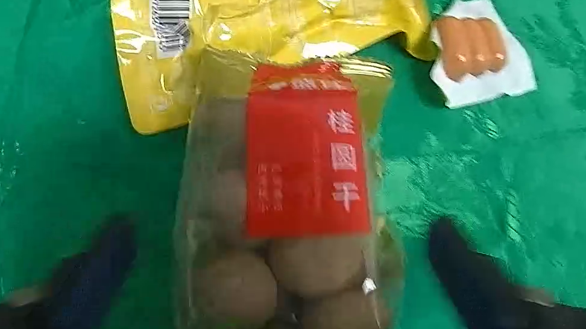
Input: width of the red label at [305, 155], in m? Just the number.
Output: 0.032
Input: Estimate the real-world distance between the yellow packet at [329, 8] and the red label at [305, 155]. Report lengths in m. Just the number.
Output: 0.093
